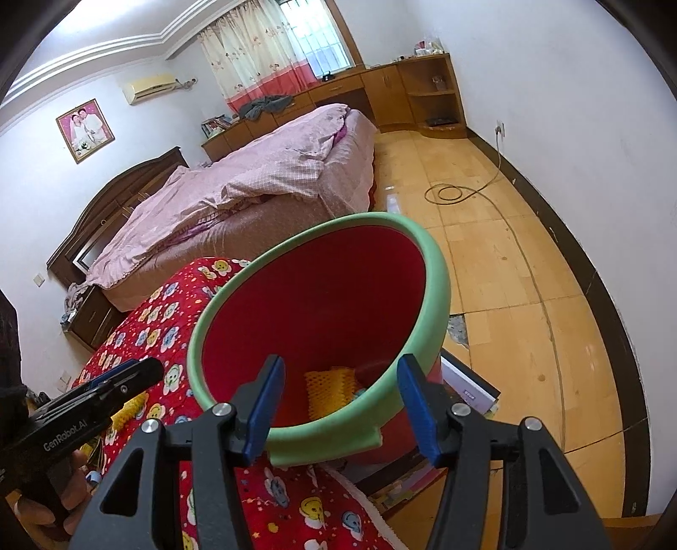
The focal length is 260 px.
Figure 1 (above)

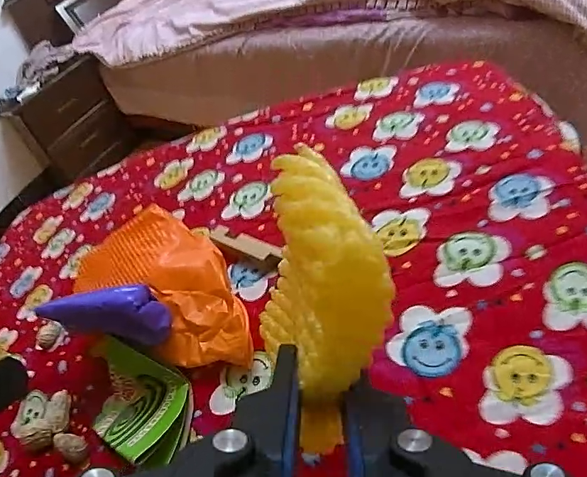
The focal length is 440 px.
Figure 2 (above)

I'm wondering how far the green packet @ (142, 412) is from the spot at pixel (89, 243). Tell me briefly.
Just about 0.7 ft.

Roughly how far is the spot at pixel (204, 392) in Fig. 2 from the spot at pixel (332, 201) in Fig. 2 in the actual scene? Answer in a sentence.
I'd say 0.5 ft.

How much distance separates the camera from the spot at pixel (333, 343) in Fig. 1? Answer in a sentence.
The depth is 1.3 ft.

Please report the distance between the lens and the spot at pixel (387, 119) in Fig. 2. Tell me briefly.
Approximately 1.1 ft.

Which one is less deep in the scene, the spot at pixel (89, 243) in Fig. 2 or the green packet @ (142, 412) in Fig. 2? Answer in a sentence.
The green packet @ (142, 412) in Fig. 2 is closest.

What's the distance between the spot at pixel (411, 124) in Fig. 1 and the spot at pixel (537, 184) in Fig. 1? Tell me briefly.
Best guess: 6.3 ft.

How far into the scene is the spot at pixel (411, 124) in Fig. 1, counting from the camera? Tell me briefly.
Estimated at 7.4 ft.

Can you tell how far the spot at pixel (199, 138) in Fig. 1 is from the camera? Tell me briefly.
Maybe 9.2 ft.

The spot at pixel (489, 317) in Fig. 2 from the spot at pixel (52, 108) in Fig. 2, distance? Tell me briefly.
Roughly 6.2 ft.

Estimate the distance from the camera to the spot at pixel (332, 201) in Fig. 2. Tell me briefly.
0.3 ft.

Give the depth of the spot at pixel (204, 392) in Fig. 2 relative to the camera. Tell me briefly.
0.7 ft or so.

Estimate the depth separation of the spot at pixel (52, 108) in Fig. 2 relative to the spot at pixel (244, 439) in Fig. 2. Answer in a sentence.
The spot at pixel (52, 108) in Fig. 2 sits 4.9 ft further back.

